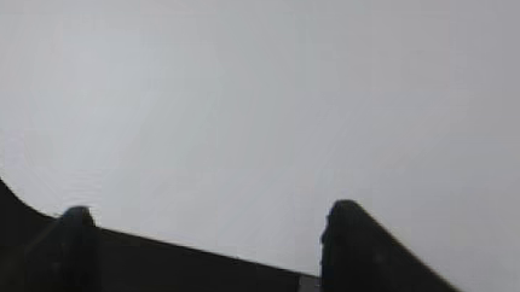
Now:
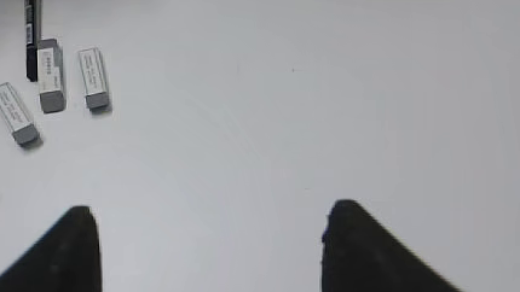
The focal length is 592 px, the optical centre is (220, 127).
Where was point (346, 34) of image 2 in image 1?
out of view
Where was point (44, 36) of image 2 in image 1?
out of view
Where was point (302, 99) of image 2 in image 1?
out of view
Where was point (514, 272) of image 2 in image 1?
[505, 122]
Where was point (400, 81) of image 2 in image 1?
out of view
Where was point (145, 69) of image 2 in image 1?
out of view
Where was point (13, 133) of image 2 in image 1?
out of view
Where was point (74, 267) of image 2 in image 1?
on the gripper
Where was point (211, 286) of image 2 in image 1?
[201, 131]
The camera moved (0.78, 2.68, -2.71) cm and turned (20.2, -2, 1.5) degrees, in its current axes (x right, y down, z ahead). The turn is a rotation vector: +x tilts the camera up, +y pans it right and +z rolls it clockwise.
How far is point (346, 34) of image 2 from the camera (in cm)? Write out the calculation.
Same point in image 1: out of view, so can't triangulate
Estimated depth ≈ 45.6 cm
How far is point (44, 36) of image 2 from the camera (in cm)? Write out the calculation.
Same point in image 1: out of view, so can't triangulate
Estimated depth ≈ 46.1 cm
